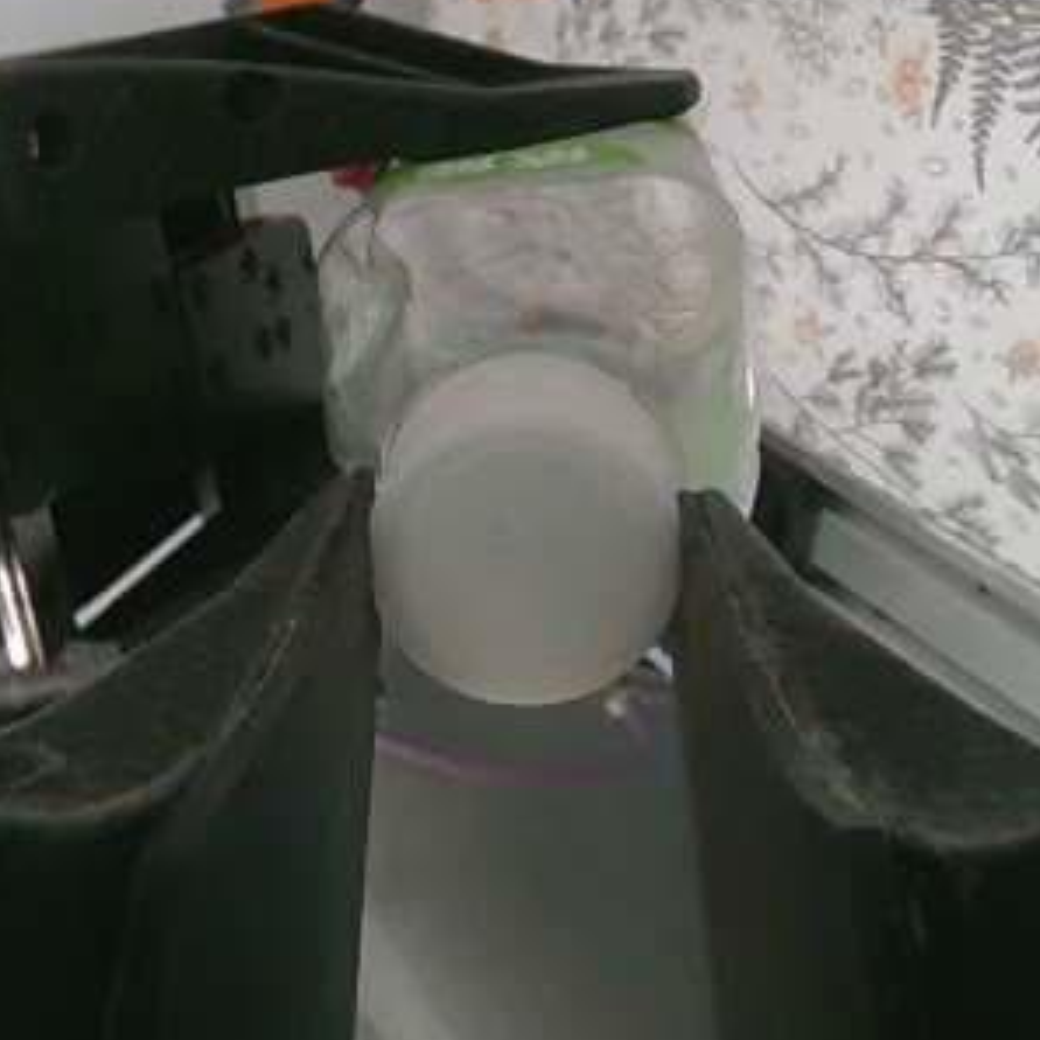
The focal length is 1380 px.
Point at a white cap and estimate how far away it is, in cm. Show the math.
Location: (527, 569)
Edge pixels: (515, 705), (537, 352)
Apparent size = sqrt((537 - 515)^2 + (705 - 352)^2) = 354 px
Real size: about 3.6 cm
Depth = focal length * real size / apparent size = 1380 * 3.6 / 354 = 14.0 cm
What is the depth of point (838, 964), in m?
0.067
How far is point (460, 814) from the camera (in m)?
0.771
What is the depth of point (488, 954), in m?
0.757
